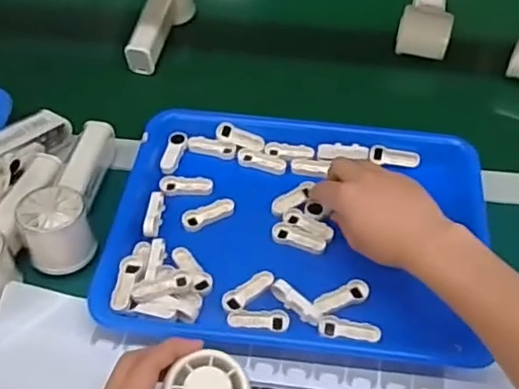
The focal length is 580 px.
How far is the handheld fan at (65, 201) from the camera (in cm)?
53.1
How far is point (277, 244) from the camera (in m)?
0.525
